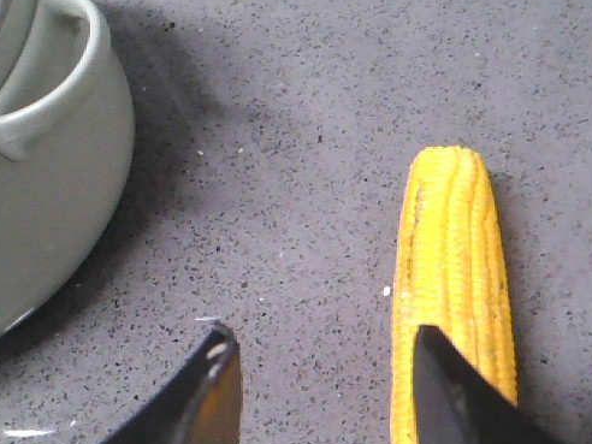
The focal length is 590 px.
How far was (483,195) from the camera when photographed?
0.878 feet

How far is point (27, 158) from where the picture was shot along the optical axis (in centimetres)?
24.6

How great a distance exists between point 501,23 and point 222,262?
0.742 feet

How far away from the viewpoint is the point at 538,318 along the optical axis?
0.28 metres

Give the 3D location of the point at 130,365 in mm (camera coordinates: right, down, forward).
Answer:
(-83, 72, 304)

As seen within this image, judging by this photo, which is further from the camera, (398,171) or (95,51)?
(398,171)

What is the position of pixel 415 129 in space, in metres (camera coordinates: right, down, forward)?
(0.069, -0.054, 0.337)

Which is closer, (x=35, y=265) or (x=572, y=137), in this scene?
(x=35, y=265)

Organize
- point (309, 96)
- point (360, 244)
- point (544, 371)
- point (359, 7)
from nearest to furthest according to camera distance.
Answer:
point (544, 371) → point (360, 244) → point (309, 96) → point (359, 7)

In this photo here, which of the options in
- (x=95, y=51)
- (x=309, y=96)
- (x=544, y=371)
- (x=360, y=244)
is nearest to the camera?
(x=95, y=51)

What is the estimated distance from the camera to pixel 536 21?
0.36m

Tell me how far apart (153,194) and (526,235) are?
0.685 feet

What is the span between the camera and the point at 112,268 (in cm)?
33.1

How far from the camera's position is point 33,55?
0.24m

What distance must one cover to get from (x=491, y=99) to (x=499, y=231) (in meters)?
0.10

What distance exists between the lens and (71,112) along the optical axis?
238mm

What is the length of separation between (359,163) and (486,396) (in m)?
0.26

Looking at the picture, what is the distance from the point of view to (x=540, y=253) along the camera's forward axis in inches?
11.41

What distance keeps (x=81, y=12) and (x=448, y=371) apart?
0.22m

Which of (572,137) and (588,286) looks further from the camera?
(572,137)

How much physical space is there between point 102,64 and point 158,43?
7.16 inches

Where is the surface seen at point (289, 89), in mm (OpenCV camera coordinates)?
(-4, -83, 368)

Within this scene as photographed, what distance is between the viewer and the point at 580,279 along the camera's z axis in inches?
11.03
